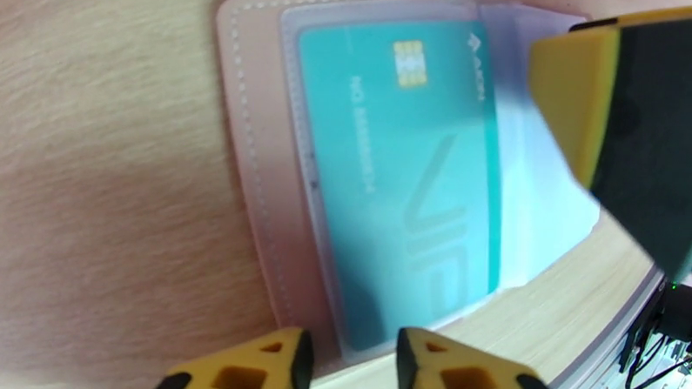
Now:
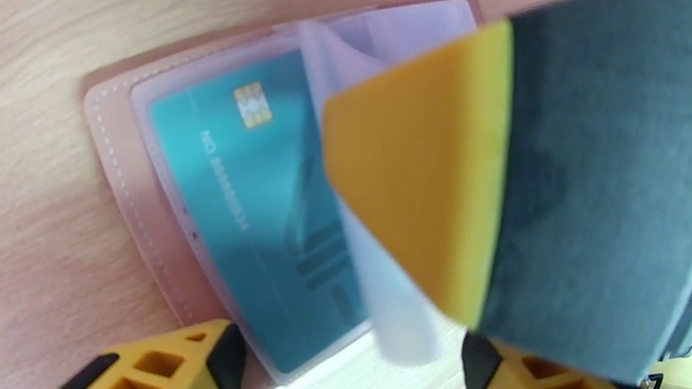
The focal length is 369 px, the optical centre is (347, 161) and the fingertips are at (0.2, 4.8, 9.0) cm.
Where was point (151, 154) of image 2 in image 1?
[290, 85]
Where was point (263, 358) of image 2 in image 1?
[342, 338]
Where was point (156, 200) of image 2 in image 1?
[282, 139]
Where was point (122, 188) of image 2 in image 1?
[243, 119]
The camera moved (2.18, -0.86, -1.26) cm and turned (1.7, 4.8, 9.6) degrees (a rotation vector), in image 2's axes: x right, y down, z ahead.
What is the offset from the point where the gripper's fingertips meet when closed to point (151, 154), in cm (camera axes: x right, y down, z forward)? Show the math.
Same point in image 1: (290, 85)
Lens distortion: too large to triangulate
Depth ≈ 9.1 cm
Right of the camera ≈ -5.4 cm
Down from the camera ≈ -0.2 cm
Offset = (right, down, depth) − fingertips = (-5.4, -0.2, 9.1) − (0.2, 4.8, 9.0) = (-5.6, -5.0, 0.1) cm
Between the fingers? no
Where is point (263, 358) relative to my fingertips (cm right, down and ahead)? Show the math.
Same point in image 1: (342, 338)
Lens distortion: too large to triangulate
Depth ≈ 10.4 cm
Right of the camera ≈ -2.7 cm
Down from the camera ≈ 6.4 cm
Offset = (right, down, depth) − fingertips = (-2.7, 6.4, 10.4) − (0.2, 4.8, 9.0) = (-2.9, 1.6, 1.4) cm
Between the fingers? no
